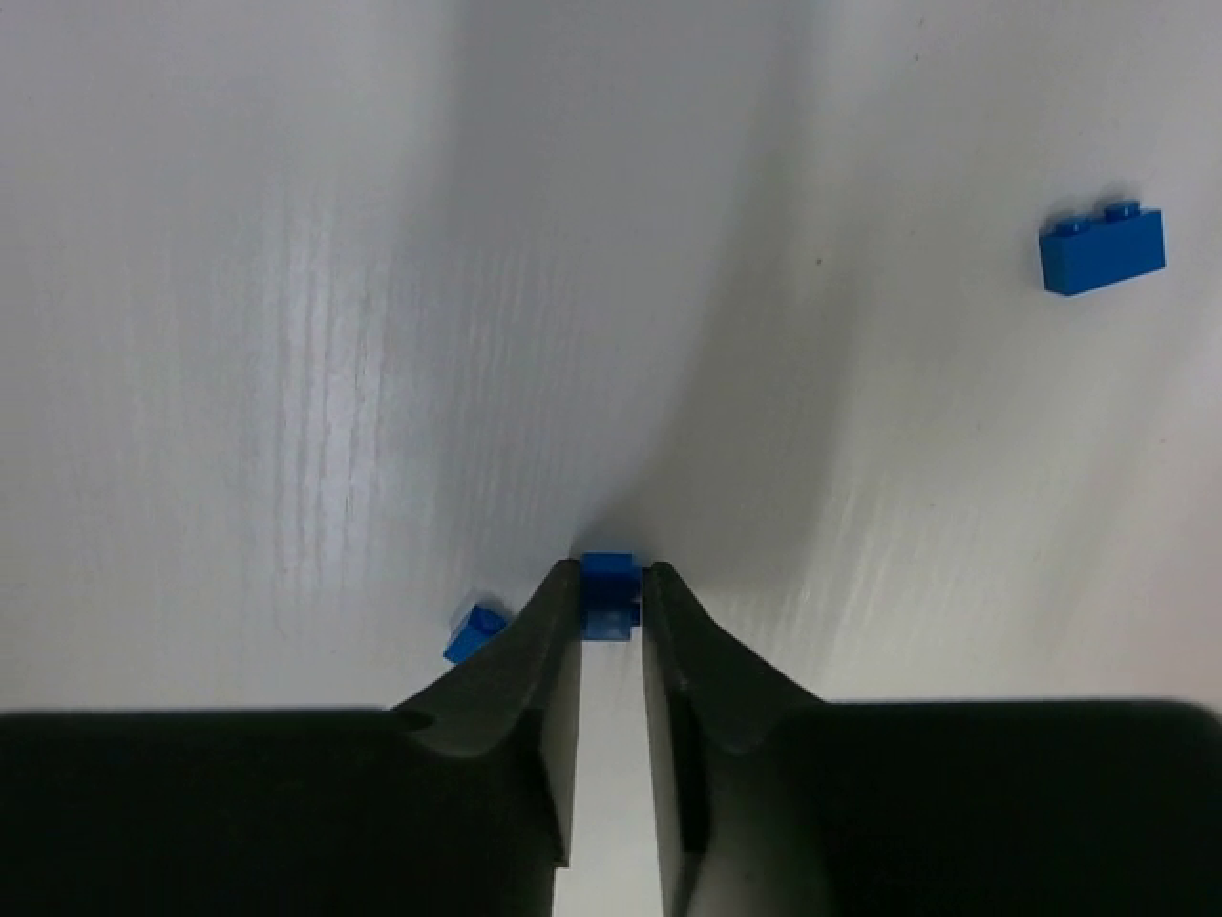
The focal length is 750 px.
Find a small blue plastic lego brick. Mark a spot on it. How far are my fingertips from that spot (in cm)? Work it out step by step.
Where the fingertips would meet: pixel (610, 577), depth: about 14.9 cm
Small blue plastic lego brick: pixel (1089, 253), depth: about 12.0 cm
Ahead = object depth - fingertip depth = 12.0 - 14.9 = -2.9 cm
Right of the fingertips: about 7.8 cm
Down from the fingertips: about -5.6 cm
Distance = sqrt(ahead^2 + right^2 + down^2) = sqrt((-2.9)^2 + 7.8^2 + (-5.6)^2) = 10.0 cm
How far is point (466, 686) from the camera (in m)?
0.085
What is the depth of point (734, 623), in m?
0.151
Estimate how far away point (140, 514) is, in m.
0.145
